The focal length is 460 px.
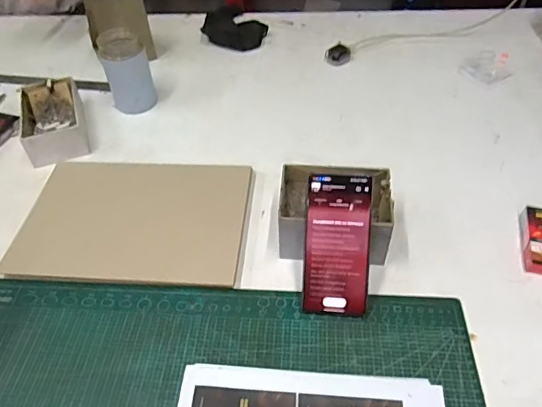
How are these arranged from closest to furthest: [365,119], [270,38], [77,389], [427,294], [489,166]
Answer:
[77,389] → [427,294] → [489,166] → [365,119] → [270,38]

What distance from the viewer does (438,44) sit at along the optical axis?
37.90 inches

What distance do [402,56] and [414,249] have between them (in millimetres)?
492

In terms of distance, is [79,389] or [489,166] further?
[489,166]

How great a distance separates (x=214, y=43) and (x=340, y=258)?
2.127 feet

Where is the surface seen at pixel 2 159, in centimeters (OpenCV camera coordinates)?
(-44.1, -7.2, 74.4)

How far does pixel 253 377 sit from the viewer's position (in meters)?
0.442

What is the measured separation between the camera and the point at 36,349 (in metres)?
0.521

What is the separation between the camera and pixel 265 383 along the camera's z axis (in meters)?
0.436

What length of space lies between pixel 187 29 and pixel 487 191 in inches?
28.21

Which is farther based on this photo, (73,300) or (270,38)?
(270,38)

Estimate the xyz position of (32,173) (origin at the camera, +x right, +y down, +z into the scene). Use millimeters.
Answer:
(-381, -47, 722)

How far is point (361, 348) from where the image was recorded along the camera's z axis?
20.09 inches

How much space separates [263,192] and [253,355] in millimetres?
253

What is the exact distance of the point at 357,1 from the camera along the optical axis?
2016 mm

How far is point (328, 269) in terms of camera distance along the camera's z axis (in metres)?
0.530

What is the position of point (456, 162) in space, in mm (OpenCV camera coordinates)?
(295, -65, 732)

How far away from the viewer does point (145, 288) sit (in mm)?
587

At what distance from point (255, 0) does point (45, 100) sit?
4.691 feet

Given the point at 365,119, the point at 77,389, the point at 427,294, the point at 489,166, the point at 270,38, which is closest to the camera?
the point at 77,389

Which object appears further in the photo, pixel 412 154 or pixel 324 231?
pixel 412 154

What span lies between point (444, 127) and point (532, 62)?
0.293 metres

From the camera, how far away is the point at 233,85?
2.935ft
